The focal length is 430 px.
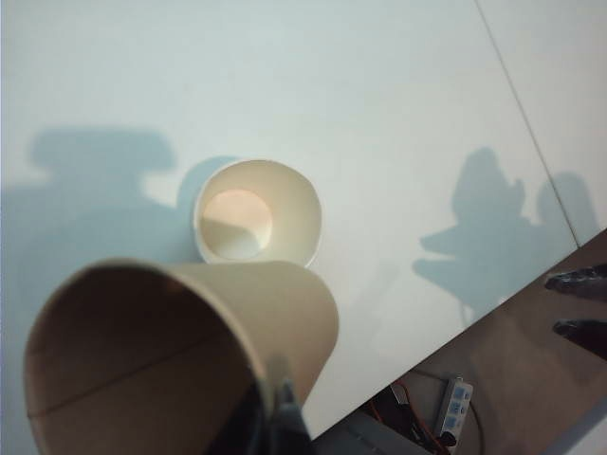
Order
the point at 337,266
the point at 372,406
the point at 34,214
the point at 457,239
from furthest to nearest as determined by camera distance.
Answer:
1. the point at 372,406
2. the point at 457,239
3. the point at 337,266
4. the point at 34,214

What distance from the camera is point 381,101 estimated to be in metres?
0.385

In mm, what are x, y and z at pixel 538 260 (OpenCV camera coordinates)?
(229, 32, 437)

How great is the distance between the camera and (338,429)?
92.9cm

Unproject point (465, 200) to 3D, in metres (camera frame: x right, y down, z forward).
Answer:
(0.146, -0.027, 0.411)

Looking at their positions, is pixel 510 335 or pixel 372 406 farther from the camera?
pixel 510 335

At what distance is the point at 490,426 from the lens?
53.28 inches

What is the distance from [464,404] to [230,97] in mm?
1223

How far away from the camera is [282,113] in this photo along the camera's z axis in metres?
0.354

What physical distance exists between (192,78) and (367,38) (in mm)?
159

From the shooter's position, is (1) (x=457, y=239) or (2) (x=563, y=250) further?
(2) (x=563, y=250)

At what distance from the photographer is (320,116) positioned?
0.365 meters

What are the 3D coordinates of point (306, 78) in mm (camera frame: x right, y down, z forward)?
(-4, -126, 362)

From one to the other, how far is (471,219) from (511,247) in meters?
0.054

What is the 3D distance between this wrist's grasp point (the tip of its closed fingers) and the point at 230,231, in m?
0.251

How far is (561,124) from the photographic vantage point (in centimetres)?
45.3

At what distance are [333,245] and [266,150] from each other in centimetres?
9.7

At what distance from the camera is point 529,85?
440 mm

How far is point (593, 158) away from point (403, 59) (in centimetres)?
24.4

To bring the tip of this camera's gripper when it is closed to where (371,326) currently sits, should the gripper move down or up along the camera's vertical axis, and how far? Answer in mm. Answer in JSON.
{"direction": "down", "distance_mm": 47}

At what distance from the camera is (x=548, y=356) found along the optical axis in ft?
4.729

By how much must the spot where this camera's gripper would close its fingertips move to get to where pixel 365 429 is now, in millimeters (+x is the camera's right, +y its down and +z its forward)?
(120, 375, 793)

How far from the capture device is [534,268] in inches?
17.12

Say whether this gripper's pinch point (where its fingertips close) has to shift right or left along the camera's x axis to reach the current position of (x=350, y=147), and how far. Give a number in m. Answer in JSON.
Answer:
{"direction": "right", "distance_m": 0.043}

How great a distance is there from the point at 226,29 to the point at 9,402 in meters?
0.309

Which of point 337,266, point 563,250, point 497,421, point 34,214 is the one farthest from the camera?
point 497,421

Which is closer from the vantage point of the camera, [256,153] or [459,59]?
[256,153]
